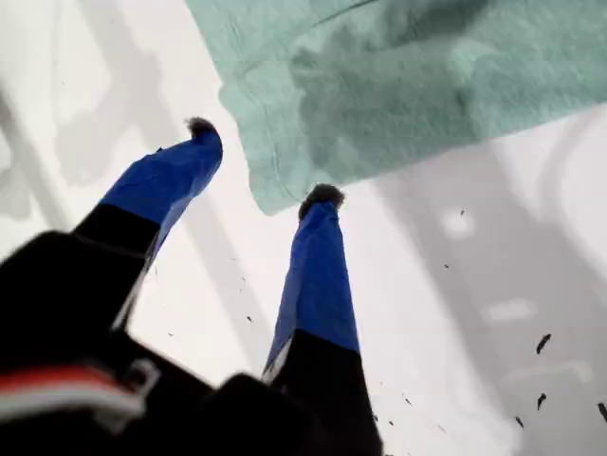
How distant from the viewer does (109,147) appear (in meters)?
0.296

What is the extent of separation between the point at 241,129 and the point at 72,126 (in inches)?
5.56

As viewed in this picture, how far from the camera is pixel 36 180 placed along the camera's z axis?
1.186ft

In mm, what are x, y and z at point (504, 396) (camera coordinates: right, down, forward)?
(98, 81, 226)

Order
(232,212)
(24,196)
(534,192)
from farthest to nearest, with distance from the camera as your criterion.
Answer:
(24,196) > (232,212) > (534,192)

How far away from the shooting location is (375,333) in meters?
0.251

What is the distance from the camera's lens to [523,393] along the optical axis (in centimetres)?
22.0

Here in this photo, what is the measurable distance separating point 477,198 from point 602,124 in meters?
0.049

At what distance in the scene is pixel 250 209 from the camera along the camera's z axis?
25.6 cm

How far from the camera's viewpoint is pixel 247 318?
302 millimetres

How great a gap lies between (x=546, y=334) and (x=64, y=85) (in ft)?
0.981

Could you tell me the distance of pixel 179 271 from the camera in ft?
1.044

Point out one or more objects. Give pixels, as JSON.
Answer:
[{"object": "t-shirt", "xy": [427, 77]}]

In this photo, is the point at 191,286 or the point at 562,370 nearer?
the point at 562,370

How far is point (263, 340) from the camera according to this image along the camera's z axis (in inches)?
11.94

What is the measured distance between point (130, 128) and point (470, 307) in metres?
0.212

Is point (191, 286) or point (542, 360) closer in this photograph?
point (542, 360)

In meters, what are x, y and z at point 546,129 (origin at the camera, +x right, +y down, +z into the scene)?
(0.086, -0.034, 0.164)
